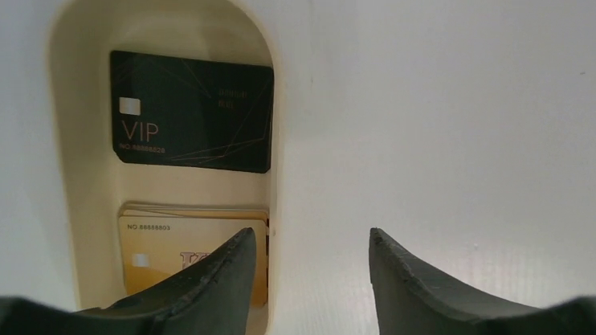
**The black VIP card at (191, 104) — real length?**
3.4 inches

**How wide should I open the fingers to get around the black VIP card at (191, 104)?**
2.2 inches

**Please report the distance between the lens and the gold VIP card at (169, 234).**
8.1 inches

